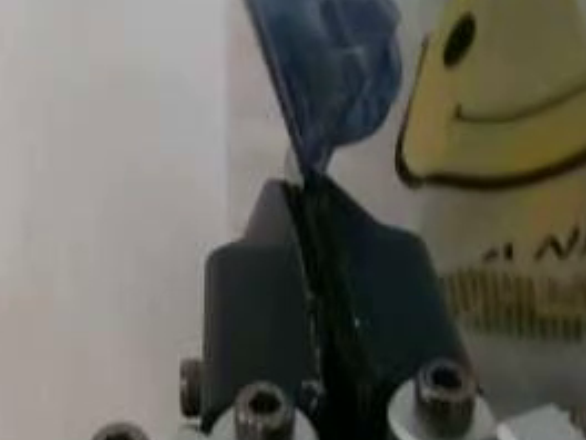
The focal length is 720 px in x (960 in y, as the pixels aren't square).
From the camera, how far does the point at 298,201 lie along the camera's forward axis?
135mm

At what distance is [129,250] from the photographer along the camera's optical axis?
56.5 centimetres

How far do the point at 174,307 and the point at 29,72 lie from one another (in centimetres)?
18.7

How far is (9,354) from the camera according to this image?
2.391 ft

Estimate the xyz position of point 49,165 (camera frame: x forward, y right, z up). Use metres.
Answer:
(0.591, -0.207, 0.034)

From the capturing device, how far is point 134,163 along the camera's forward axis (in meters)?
0.53

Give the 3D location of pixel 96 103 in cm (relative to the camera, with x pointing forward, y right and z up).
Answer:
(53.5, -15.1, 6.6)

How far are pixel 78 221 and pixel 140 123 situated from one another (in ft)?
0.38

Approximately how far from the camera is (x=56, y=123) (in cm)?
56.8

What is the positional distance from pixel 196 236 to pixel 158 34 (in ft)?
0.37

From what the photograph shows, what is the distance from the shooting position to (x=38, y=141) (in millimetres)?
589

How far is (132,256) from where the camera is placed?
56.6 centimetres

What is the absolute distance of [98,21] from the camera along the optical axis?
1.662ft
